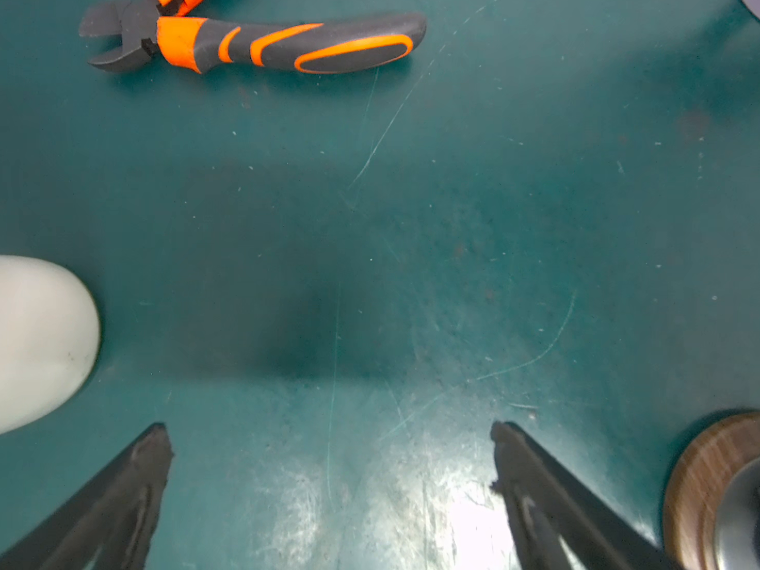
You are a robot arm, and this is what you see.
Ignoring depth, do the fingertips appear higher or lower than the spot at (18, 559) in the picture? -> higher
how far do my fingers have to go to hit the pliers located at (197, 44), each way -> left 5.6 centimetres, up 9.5 centimetres, forward 11.3 centimetres
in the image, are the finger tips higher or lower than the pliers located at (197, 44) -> lower
